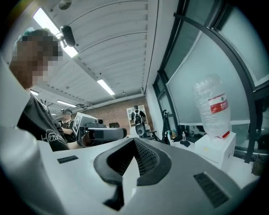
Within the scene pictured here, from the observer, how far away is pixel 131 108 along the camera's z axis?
3589 millimetres

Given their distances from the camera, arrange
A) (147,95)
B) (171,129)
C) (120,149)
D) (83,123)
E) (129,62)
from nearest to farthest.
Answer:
(120,149)
(83,123)
(129,62)
(171,129)
(147,95)

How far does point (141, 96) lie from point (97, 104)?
2.806 metres

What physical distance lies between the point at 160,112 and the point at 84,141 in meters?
2.785

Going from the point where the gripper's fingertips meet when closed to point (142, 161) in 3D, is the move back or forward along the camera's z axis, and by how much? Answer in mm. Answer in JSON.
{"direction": "back", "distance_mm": 29}

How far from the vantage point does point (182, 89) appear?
46.90 inches

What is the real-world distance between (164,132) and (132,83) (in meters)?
2.499

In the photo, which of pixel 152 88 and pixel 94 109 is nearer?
pixel 152 88

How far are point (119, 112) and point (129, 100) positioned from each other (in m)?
0.924

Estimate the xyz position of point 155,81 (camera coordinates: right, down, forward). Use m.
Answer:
(0.872, -1.085, 2.629)

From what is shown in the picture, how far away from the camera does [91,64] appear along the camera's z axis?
1.355m

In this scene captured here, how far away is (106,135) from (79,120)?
103mm

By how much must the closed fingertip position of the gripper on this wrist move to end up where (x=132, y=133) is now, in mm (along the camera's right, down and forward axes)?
(-132, 1308, 2839)

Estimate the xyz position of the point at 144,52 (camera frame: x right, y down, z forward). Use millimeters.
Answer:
(261, -1503, 1460)

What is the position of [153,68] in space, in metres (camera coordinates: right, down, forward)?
(0.573, -1.205, 1.847)

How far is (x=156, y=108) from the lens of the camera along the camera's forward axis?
268.8 cm

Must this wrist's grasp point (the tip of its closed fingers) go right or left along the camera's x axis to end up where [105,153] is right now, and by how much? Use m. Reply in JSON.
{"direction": "left", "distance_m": 0.027}

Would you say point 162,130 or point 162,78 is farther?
point 162,130

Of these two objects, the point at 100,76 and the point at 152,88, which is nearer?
the point at 100,76

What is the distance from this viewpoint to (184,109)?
1274mm

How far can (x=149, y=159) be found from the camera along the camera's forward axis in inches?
2.58

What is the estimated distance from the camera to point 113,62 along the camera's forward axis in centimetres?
159.1

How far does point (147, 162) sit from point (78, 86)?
3007 mm

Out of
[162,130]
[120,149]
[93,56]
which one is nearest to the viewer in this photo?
[120,149]

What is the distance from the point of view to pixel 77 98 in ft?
8.553

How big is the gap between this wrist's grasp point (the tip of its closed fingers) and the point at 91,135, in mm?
109

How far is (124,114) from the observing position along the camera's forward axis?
3.644m
